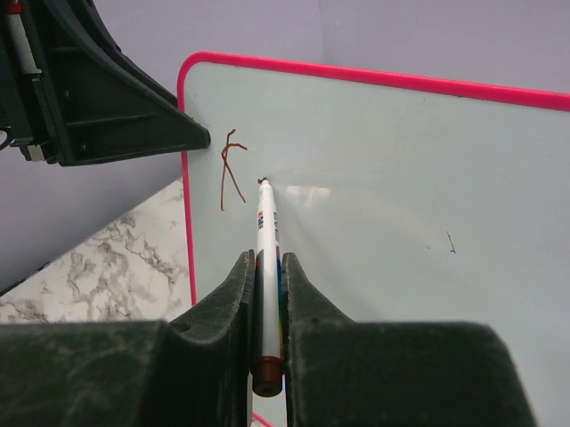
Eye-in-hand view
Which is the far one, pixel (341, 23) or pixel (403, 214)?
Pixel (341, 23) is deeper.
What depth would a depth sensor at the camera report for pixel (294, 167)? Give it in cm.
It's 20.0 centimetres away.
From where this photo was taken, how far away is pixel (343, 316)? Give it in cm.
It's roughly 8.4 centimetres from the lens.
Find the distance between pixel (463, 116) and the camera. Give it in cm.
Depth: 14.3 centimetres.
which one is more distant pixel (510, 280) or pixel (363, 252)
Pixel (363, 252), by depth.
